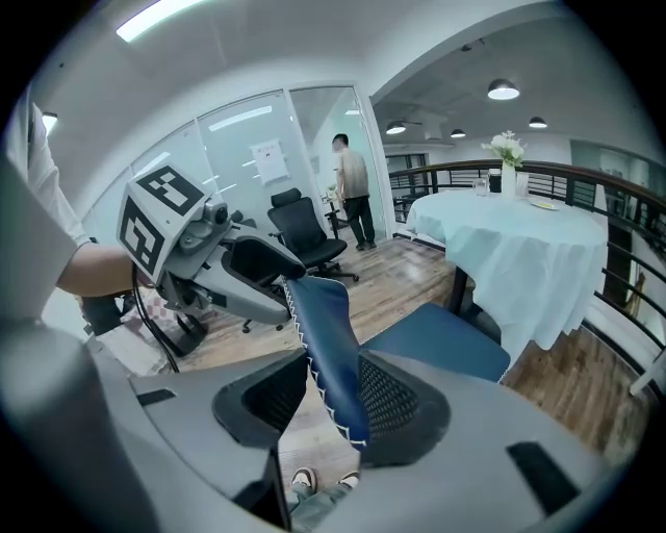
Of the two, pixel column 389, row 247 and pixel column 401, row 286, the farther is pixel column 389, row 247.
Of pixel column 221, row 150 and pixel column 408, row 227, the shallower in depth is pixel column 408, row 227.
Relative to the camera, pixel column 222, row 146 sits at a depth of 127cm.
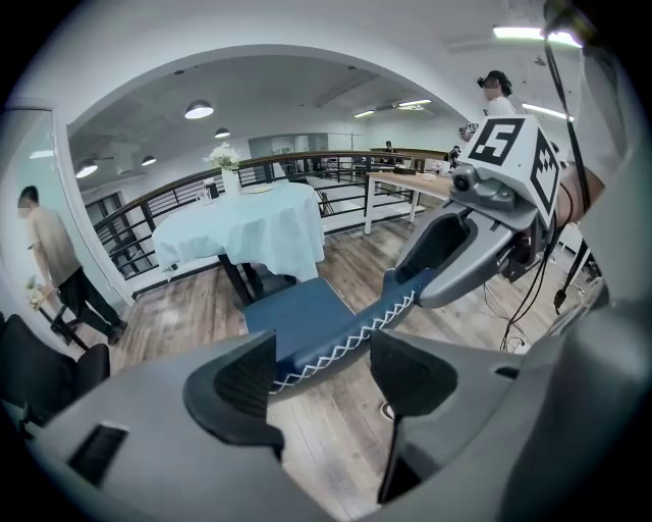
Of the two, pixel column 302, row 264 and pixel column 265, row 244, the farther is pixel column 302, row 264.
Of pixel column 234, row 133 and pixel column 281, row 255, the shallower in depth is pixel column 281, row 255.
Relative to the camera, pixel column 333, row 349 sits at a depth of 9cm.
